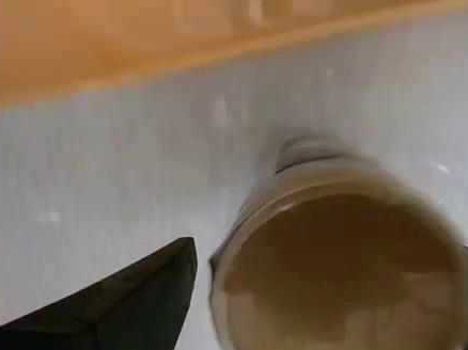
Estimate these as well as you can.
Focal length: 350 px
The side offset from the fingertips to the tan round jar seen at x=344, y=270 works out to 0.5 cm right.
